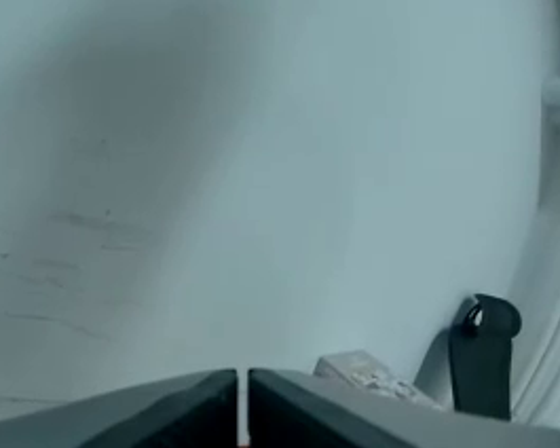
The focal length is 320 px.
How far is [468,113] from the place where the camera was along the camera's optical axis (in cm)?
80.1

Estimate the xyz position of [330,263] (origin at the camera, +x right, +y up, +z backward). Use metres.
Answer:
(0.100, -0.077, -0.628)

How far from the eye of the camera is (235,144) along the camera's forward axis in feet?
1.448

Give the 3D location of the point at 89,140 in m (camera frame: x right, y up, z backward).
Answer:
(-0.223, 0.100, -0.329)

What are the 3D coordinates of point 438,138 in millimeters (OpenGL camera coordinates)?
(388, 205, -737)

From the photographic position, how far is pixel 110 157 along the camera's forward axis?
34.9cm

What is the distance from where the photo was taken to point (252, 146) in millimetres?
458

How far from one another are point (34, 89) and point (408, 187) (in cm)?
71.5

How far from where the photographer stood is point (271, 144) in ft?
1.559

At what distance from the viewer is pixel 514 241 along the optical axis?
138.8cm

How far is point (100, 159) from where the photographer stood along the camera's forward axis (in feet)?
1.122

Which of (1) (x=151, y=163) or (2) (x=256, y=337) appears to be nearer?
(1) (x=151, y=163)

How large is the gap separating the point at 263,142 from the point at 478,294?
3.705ft

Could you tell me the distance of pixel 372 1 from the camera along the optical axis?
0.513 metres

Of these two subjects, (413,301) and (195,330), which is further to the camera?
(413,301)

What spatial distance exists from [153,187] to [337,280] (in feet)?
1.380

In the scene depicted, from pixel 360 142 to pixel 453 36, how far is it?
0.427m

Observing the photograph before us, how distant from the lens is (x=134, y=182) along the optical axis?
1.228ft

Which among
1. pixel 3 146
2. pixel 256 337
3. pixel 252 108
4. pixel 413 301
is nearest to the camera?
pixel 3 146

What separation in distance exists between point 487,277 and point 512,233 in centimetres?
26.5

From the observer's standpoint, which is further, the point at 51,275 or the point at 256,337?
the point at 256,337

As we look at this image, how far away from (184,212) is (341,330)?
0.483m

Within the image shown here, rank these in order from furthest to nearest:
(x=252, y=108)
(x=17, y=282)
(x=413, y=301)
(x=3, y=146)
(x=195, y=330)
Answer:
(x=413, y=301) → (x=195, y=330) → (x=252, y=108) → (x=17, y=282) → (x=3, y=146)
